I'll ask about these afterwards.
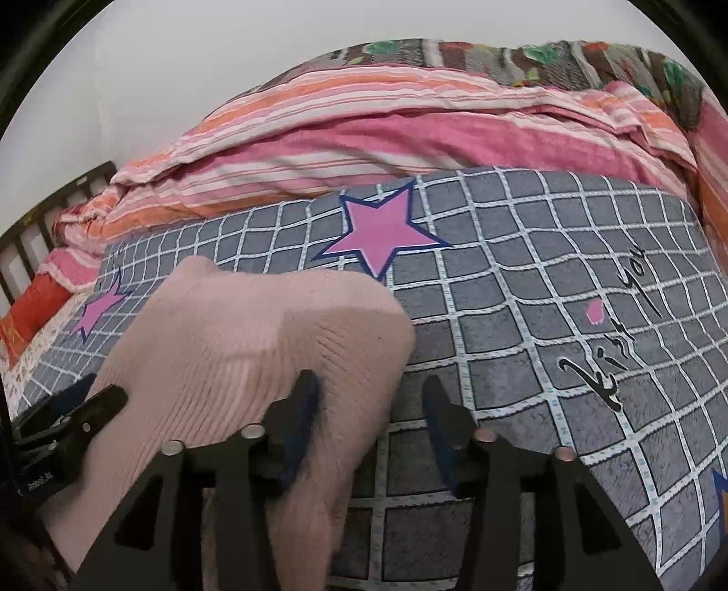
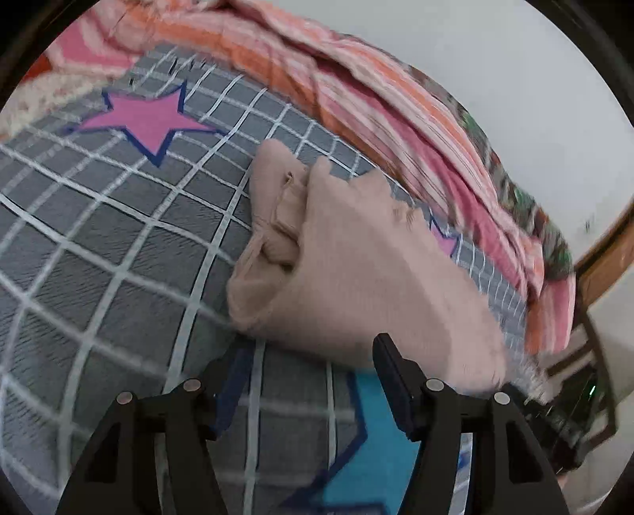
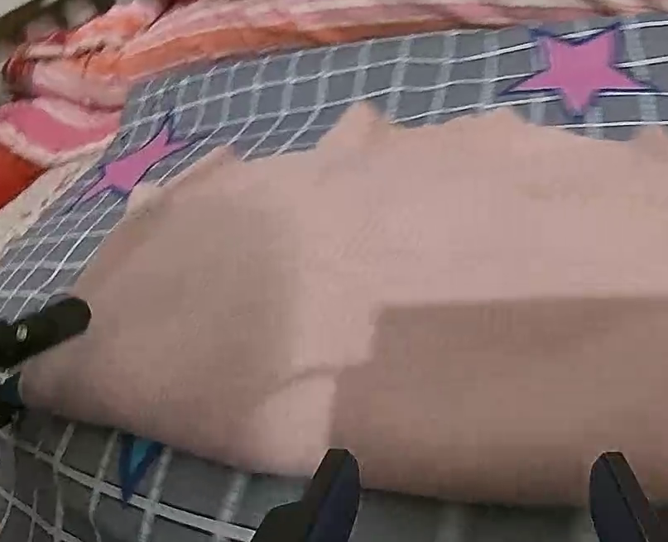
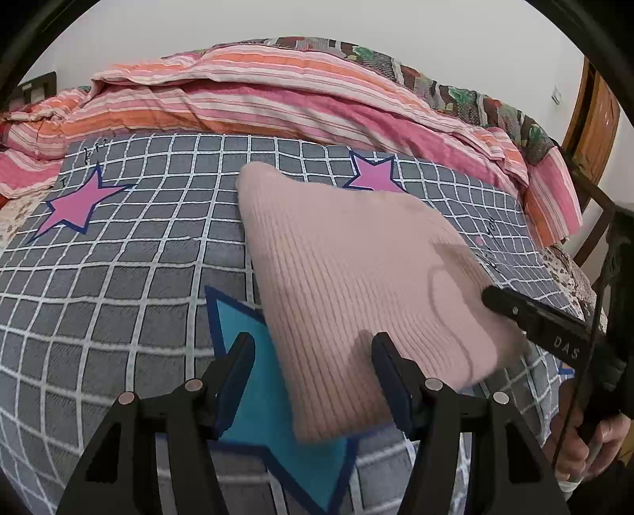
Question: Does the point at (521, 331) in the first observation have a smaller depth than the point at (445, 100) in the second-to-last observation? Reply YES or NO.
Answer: YES

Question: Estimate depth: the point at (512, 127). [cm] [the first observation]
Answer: 23.5

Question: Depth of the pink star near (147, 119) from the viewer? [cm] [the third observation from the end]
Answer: 16.7

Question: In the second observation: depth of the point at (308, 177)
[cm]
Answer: 19.4

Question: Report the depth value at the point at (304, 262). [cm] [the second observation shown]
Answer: 12.8

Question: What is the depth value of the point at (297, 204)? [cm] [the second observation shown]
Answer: 17.3

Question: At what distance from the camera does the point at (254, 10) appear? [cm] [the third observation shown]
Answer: 57.8

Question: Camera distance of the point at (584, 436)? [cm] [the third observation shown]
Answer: 12.6

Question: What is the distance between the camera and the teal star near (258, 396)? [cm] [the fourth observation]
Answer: 12.7

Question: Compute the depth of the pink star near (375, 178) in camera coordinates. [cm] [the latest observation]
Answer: 37.6

